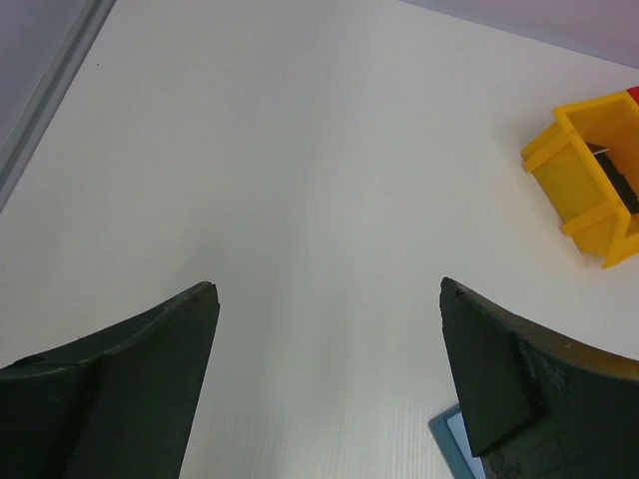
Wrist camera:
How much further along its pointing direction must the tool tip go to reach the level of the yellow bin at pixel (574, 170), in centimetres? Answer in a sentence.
That'd be 25.5 centimetres.
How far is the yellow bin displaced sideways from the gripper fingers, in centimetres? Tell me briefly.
Around 27.2 centimetres right.
